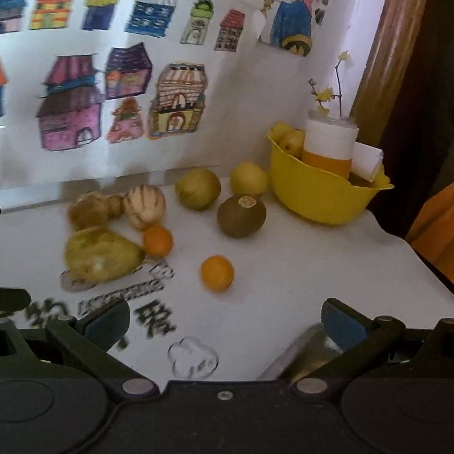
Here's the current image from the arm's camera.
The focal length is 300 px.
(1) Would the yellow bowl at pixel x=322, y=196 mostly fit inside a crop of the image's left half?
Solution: no
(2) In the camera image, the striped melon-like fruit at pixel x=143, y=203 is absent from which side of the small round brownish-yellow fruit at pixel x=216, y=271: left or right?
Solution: right
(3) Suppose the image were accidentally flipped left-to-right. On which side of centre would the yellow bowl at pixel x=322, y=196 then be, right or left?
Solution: left
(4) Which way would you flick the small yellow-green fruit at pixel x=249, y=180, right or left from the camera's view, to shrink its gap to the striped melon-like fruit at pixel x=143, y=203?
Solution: left
